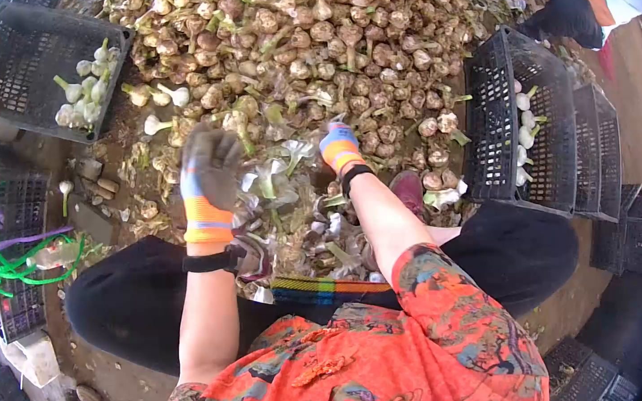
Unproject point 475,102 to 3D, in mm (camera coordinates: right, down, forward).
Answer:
(454, -264, 656)

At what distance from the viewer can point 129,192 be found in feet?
2.027

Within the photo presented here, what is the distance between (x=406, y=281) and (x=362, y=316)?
0.375ft

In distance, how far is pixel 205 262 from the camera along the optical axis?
323mm

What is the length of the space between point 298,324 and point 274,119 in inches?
17.75

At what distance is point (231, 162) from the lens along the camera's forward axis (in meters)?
0.392

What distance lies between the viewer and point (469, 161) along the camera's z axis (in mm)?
691

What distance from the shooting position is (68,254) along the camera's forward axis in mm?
538

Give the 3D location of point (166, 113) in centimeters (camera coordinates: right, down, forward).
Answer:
(-41.2, -23.6, 63.1)

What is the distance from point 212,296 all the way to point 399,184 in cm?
49.6

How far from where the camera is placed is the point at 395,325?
10.36 inches

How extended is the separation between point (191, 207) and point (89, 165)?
0.616m

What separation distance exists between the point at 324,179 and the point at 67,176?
2.632 ft

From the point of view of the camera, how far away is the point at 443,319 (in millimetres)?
218

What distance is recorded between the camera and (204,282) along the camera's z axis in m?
0.308

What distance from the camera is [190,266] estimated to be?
0.323 m

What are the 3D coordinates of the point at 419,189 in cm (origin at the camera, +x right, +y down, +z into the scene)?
(24.5, -2.5, 65.1)
